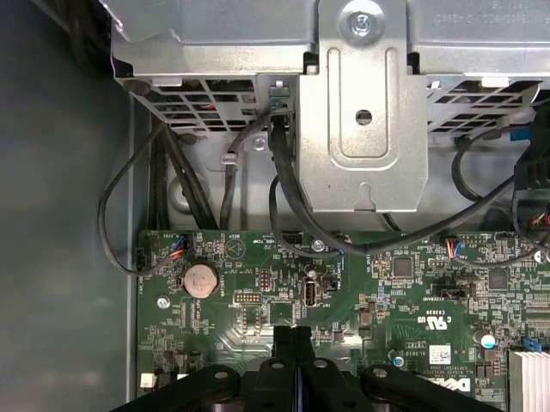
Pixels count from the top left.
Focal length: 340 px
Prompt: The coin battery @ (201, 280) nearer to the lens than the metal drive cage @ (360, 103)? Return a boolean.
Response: False

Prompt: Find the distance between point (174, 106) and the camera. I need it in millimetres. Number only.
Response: 170

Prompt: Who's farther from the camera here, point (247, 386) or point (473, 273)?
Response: point (473, 273)

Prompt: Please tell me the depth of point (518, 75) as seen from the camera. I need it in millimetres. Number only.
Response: 133

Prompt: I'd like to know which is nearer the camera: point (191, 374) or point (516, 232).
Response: point (191, 374)

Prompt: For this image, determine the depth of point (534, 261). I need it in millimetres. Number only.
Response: 206

